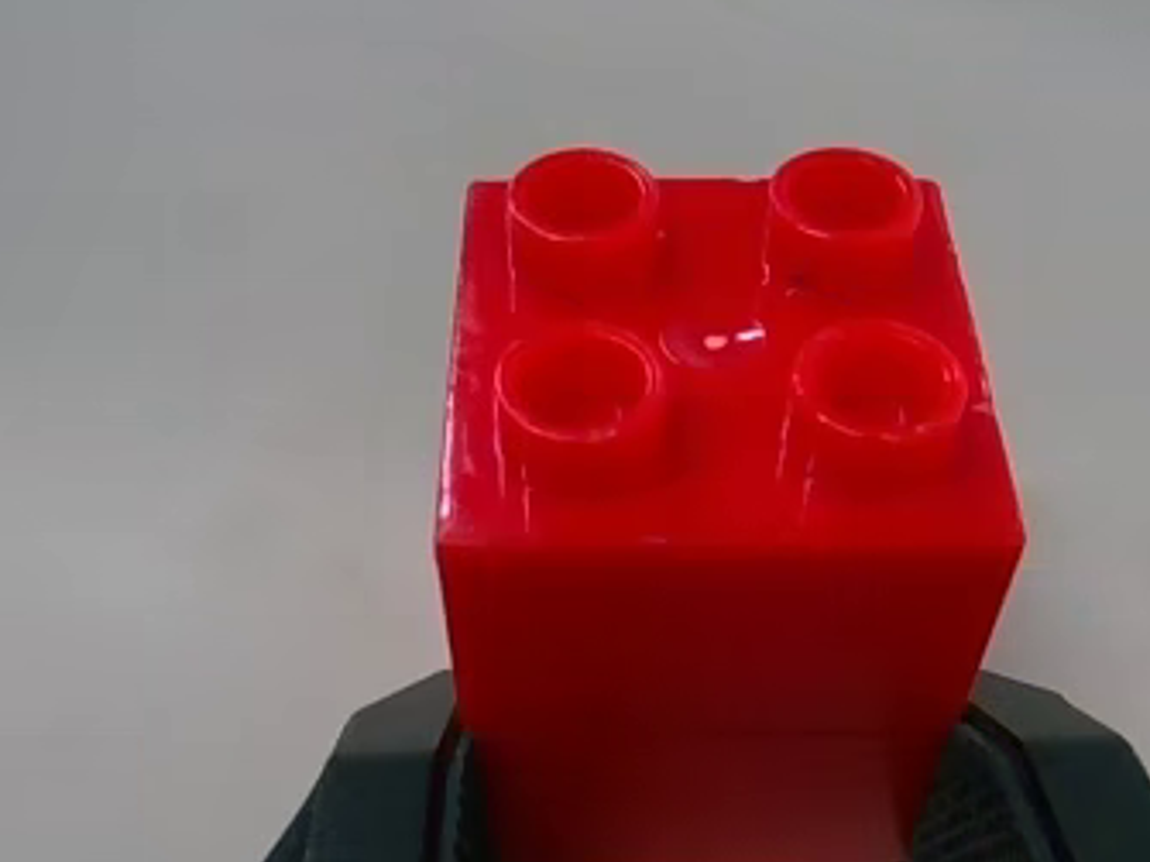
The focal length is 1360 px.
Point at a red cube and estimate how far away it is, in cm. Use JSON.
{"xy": [732, 534], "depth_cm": 7.2}
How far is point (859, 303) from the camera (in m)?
0.084
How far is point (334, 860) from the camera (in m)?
0.071
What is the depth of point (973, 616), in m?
0.075
